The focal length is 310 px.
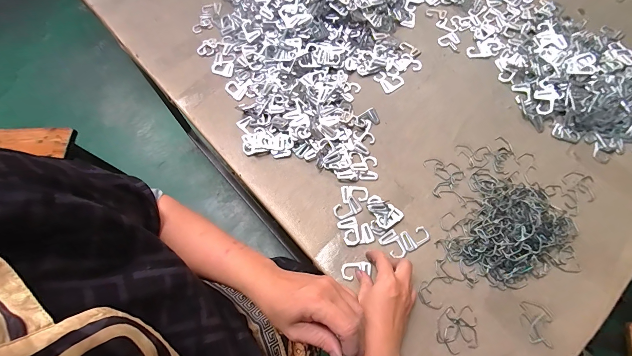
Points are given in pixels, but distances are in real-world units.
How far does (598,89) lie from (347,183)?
461mm

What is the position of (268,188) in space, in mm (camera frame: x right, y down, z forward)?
(-76, 16, 507)

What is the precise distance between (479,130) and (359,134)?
8.09 inches

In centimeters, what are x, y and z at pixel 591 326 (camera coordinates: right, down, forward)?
(36.4, 19.6, 41.4)

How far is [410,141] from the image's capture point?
0.534 metres

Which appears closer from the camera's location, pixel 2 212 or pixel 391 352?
pixel 2 212

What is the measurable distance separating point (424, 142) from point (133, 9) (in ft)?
2.283

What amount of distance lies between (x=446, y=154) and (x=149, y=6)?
70.9 cm

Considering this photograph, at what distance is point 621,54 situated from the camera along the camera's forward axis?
1.961ft

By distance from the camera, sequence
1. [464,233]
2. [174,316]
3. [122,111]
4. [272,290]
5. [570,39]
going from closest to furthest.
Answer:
[174,316] → [272,290] → [464,233] → [570,39] → [122,111]

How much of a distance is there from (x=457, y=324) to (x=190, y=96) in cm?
57.7

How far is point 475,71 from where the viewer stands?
59.8cm

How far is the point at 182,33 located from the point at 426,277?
25.87 inches

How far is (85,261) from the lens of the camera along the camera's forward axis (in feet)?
0.707

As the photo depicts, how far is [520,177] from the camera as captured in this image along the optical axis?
19.73 inches

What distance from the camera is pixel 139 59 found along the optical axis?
0.629m

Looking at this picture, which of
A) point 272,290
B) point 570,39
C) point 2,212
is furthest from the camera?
point 570,39

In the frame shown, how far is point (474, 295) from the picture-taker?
17.07 inches

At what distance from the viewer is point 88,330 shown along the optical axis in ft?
0.604

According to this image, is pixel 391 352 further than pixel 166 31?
No

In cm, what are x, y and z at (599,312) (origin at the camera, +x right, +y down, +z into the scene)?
(38.3, 18.1, 42.1)

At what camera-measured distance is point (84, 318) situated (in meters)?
0.189

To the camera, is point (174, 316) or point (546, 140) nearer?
point (174, 316)
